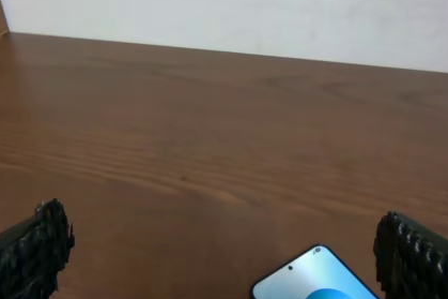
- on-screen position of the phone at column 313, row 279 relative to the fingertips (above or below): below
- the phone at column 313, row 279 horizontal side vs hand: right
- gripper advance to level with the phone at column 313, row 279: 10.0 cm
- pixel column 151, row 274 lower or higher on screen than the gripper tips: lower
